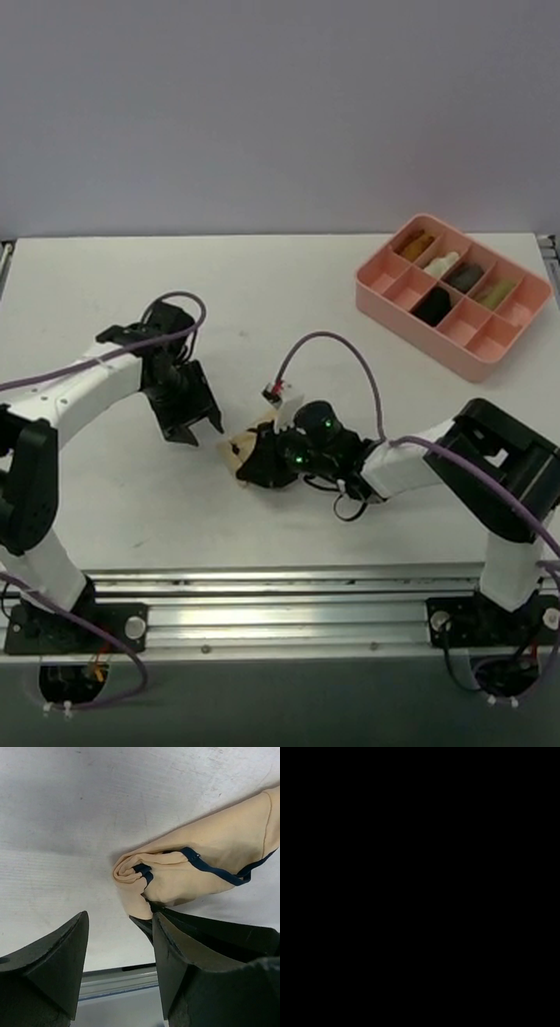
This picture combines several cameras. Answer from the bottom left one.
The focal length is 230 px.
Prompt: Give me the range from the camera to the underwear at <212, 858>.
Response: 21.9 cm.

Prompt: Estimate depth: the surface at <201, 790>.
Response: 17.2 cm.

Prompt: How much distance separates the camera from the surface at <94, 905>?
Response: 22.4 cm.

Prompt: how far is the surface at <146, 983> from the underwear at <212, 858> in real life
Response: 31.2 cm.

